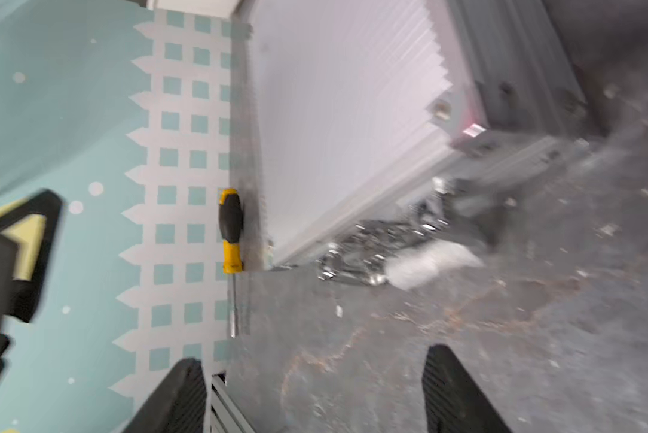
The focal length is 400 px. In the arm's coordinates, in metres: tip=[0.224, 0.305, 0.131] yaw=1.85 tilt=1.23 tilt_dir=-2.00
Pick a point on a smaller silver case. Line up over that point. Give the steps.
Smaller silver case: at (350, 61)
Spot straight below the gripper: (607, 344)
Gap right in the picture ≈ -0.064 m
Gap up in the picture ≈ 0.112 m
Picture right, in the arm's axes = (cos(yaw), sin(yaw)) = (cos(1.85), sin(1.85)) = (-0.276, 0.961)
Picture up, in the arm's axes = (-sin(yaw), cos(yaw)) = (-0.961, -0.276)
Move = gap right × picture right + gap up × picture up = -0.064 × (-0.276, 0.961) + 0.112 × (-0.961, -0.276) = (-0.090, -0.092) m
Goal = tip + move = (0.224, 0.305) + (-0.090, -0.092) = (0.134, 0.213) m
Length of the move = √((-0.090)² + (-0.092)²) = 0.129 m
Lined up before the move (within 0.02 m)? 0.129 ≥ 0.02, so no
